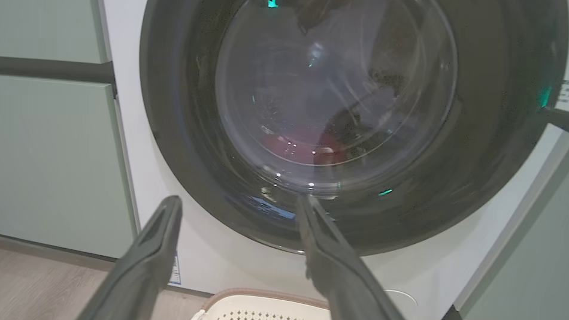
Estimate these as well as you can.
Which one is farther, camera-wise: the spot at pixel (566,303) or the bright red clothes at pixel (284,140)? I think the spot at pixel (566,303).
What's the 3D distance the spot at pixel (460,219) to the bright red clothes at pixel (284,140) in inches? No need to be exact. It's about 10 in.
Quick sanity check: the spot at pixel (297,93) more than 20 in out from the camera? no
